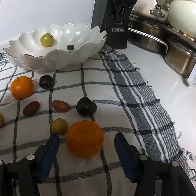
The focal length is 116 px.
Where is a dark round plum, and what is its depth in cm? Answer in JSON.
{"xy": [85, 107], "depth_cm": 16.3}
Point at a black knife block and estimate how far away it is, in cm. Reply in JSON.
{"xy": [118, 28], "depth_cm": 30.0}
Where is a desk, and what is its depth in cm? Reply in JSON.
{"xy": [169, 86], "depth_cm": 23.3}
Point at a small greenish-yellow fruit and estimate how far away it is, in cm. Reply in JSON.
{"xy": [58, 126], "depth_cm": 14.5}
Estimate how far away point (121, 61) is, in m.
0.291
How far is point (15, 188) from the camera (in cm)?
9.5
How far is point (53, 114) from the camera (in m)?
0.176
